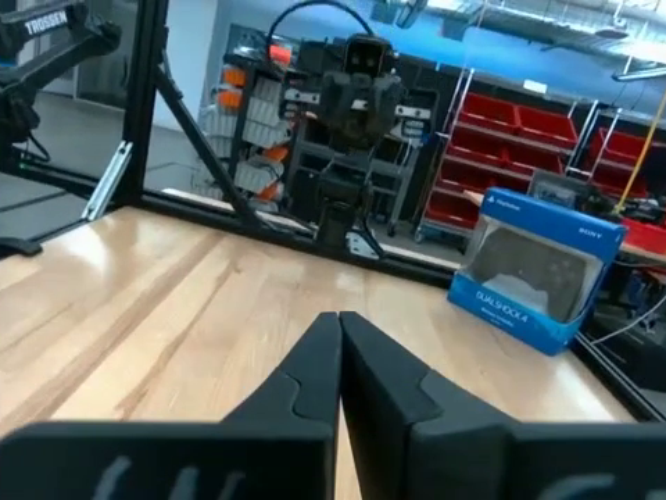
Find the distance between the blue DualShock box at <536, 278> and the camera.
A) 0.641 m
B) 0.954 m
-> A
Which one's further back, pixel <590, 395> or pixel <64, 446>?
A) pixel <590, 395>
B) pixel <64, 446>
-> A
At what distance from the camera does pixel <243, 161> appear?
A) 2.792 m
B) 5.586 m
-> A
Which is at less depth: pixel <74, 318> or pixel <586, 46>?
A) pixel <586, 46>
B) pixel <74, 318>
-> B
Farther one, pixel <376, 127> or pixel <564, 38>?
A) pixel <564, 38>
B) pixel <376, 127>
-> A
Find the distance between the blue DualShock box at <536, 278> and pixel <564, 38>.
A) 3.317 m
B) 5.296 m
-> B
